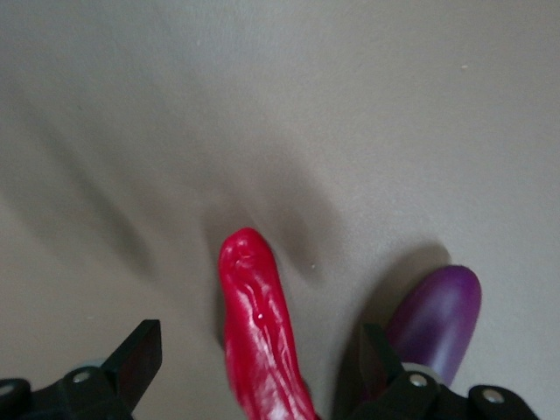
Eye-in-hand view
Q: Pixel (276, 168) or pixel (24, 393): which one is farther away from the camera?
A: Pixel (276, 168) is more distant.
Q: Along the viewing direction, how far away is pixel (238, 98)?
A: 6.5 inches, roughly.
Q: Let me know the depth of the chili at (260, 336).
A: It's 6.2 inches away.
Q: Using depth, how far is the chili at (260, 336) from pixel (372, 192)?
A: Around 3.5 inches.
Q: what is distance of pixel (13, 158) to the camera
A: Roughly 6.7 inches.
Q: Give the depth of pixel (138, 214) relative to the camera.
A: 7.0 inches from the camera.
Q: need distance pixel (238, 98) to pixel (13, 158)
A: The distance is about 4.7 inches.
